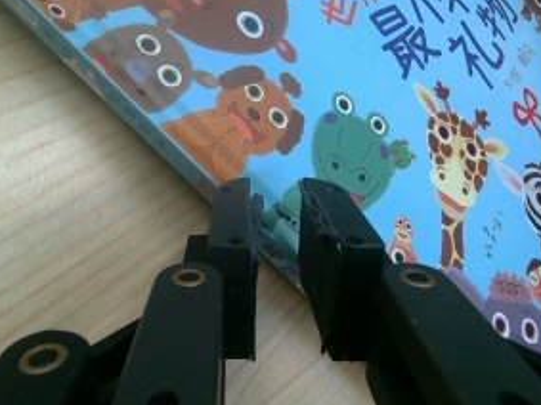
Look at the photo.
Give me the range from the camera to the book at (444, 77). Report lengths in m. about 0.166 meters
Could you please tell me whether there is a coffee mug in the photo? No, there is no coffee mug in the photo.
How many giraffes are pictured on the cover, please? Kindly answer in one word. One
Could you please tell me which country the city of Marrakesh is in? Morocco
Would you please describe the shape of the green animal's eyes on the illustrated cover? The green animal's eyes are round.
